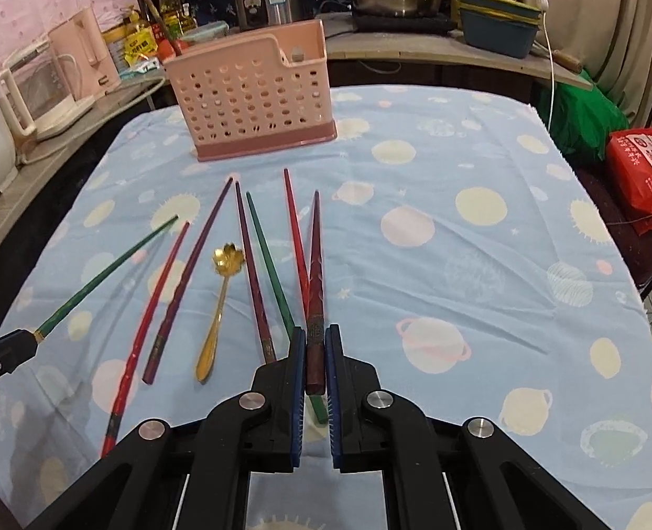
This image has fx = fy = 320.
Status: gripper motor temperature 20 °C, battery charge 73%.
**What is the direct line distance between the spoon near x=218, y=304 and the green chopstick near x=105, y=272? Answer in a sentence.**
The distance separating the spoon near x=218, y=304 and the green chopstick near x=105, y=272 is roughly 6 in.

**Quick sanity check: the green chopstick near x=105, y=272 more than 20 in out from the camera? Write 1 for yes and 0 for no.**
0

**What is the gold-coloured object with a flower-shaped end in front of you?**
It is a spoon.

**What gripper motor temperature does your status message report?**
20 °C

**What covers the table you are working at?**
A light blue tablecloth with a pattern of planets and dots covers it.

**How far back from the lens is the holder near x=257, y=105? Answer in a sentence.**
The distance between the camera and the holder near x=257, y=105 comes out to 13 in.

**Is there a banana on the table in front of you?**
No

